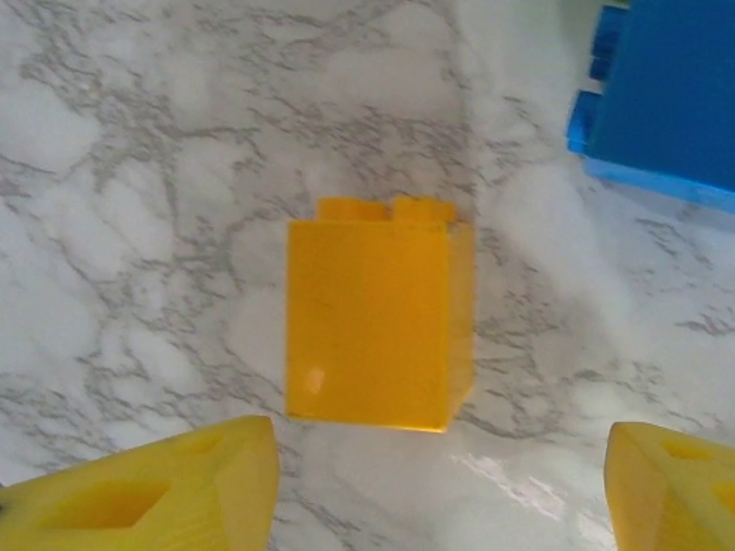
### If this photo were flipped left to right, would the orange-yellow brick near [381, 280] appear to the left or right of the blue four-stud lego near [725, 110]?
Right.

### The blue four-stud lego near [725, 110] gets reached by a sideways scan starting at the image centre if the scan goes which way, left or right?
Right.

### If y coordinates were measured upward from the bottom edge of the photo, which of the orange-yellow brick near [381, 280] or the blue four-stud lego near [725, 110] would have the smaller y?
The orange-yellow brick.

